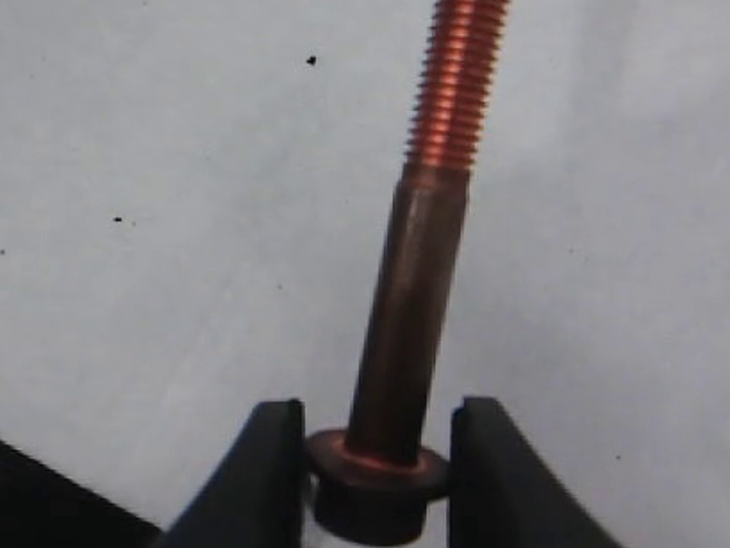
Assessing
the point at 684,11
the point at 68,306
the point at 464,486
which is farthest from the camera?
the point at 68,306

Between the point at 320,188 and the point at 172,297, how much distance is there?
0.043 m

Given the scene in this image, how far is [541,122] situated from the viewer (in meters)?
0.189

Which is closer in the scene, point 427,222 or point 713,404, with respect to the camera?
point 427,222

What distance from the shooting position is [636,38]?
18.3 cm

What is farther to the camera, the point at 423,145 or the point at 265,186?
the point at 265,186

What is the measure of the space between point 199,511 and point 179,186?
0.122 meters

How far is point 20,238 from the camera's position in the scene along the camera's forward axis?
0.200 meters

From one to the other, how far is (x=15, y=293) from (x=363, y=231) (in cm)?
8.2

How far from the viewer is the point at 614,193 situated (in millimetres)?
193

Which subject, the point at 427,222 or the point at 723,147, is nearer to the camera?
the point at 427,222

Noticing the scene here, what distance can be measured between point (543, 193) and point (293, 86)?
6.0 centimetres

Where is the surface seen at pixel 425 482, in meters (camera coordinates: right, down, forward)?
(0.007, 0.024, 0.102)

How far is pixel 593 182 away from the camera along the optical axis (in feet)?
0.631

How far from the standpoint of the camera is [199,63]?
18.7cm

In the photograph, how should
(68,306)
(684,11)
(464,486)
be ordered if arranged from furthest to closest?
(68,306)
(684,11)
(464,486)

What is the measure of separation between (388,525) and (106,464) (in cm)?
13.3

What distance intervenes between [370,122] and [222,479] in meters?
0.115

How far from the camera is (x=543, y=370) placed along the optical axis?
0.675ft

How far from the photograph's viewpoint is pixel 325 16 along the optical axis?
0.601 feet

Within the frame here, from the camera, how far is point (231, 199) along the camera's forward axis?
196 millimetres

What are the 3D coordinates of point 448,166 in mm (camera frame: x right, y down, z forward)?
(10, -12, 99)

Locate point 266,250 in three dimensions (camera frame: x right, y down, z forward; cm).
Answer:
(-2.2, -0.5, 19.9)
